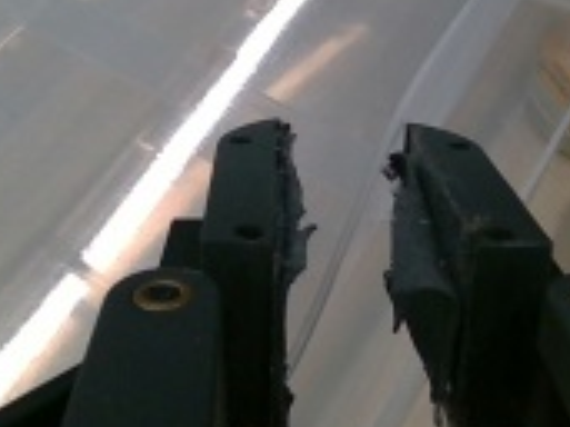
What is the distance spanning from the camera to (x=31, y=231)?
315 mm

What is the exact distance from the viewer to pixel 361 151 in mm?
320

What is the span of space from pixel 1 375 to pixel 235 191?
22.9 cm

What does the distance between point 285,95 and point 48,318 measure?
0.142m

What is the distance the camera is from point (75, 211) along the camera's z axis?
12.51 inches

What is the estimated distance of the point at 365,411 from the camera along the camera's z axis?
0.871ft

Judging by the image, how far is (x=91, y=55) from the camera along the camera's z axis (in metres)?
0.352

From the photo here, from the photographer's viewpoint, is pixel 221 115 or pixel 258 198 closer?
pixel 258 198

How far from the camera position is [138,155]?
32.8 cm

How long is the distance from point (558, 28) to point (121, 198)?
210mm

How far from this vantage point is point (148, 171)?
32.3cm

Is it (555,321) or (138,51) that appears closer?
(555,321)

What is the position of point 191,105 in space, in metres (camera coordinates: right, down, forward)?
(-0.044, -0.051, 0.337)

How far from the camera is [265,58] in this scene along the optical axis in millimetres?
345

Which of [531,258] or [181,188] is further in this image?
[181,188]

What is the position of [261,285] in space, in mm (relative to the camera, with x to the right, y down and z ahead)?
(-3, 8, 80)

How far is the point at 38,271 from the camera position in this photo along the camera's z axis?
1.006ft

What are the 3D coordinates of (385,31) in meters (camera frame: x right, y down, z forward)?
(0.048, -0.088, 0.344)

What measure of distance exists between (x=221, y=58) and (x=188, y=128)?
0.136 ft

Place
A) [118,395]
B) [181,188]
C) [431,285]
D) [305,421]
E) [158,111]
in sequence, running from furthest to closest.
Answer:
[158,111] → [181,188] → [305,421] → [431,285] → [118,395]

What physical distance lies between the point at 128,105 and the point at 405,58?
133 mm

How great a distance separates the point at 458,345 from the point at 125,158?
26.5 centimetres

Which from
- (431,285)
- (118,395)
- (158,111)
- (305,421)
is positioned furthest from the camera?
(158,111)
